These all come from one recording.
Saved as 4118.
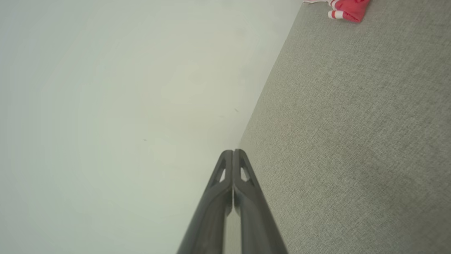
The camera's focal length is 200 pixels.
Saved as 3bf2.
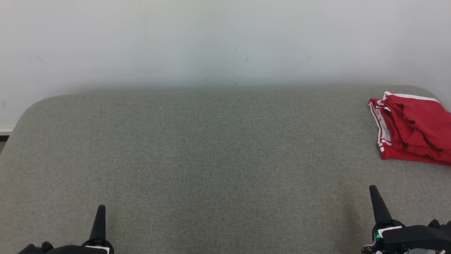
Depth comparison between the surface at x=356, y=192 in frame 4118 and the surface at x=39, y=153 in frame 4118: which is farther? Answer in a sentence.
The surface at x=39, y=153 in frame 4118 lies farther out.
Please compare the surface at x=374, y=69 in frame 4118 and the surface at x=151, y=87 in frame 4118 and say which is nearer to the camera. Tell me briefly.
Going with the surface at x=374, y=69 in frame 4118.
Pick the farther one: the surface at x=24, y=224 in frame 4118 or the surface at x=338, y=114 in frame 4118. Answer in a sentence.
The surface at x=24, y=224 in frame 4118 is more distant.
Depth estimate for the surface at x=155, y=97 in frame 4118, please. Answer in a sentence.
I'd say 589 millimetres.
